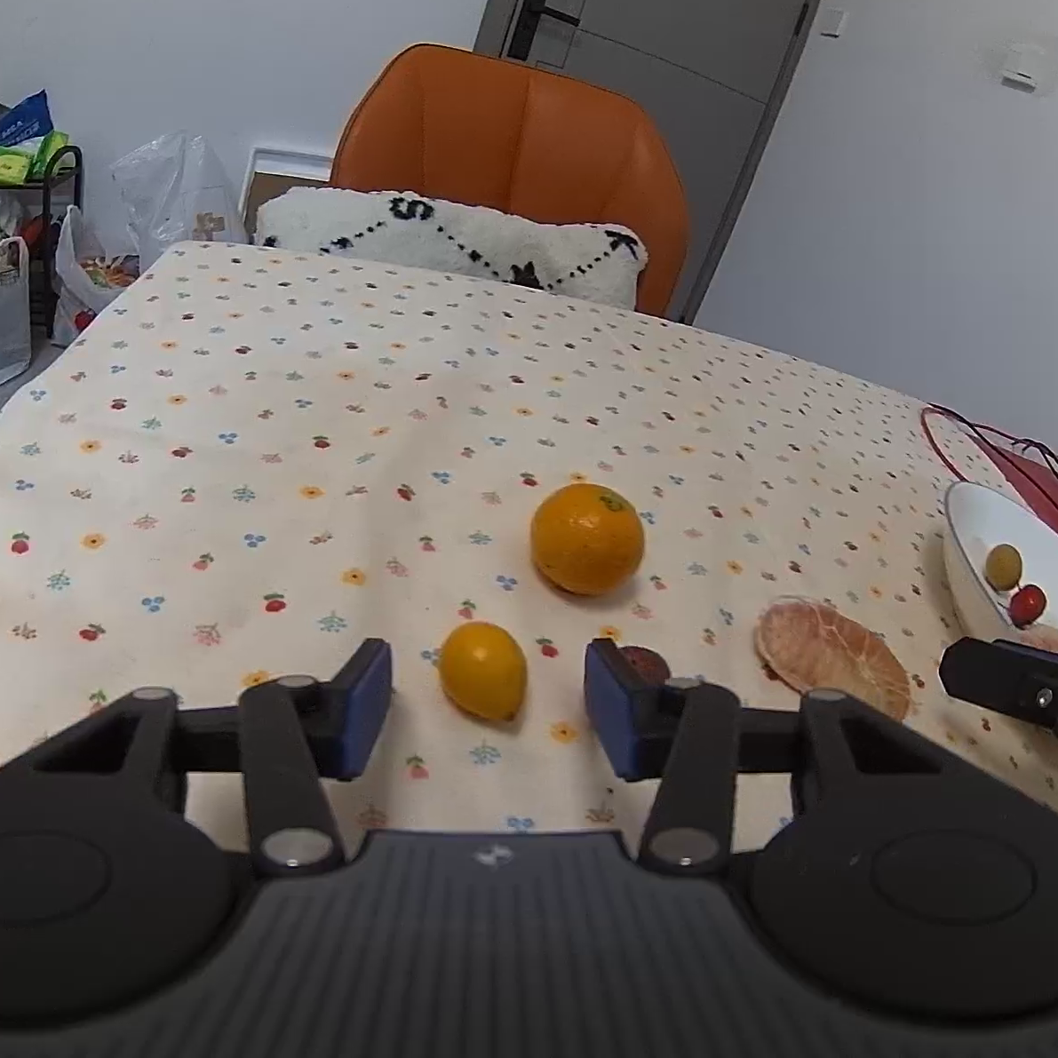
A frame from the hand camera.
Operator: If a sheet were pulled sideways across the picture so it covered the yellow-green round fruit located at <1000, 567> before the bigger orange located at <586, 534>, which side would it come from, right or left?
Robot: Right
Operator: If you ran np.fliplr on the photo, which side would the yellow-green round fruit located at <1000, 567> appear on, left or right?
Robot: Left
